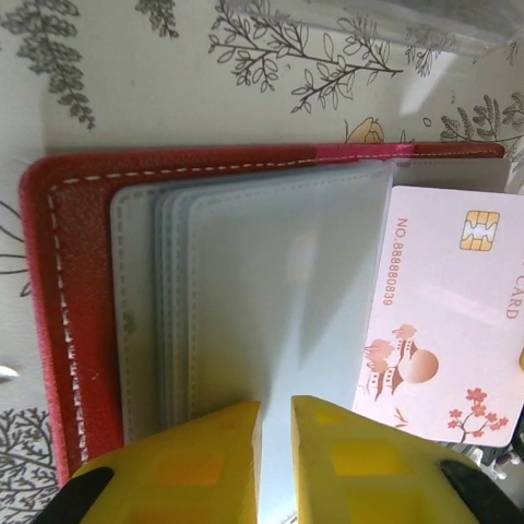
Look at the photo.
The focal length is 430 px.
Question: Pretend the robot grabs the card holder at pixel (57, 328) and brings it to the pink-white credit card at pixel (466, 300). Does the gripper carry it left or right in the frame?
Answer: Right

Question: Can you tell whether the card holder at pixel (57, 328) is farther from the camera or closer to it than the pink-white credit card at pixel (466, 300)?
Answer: Closer

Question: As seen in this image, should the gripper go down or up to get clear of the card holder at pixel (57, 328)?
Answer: Down

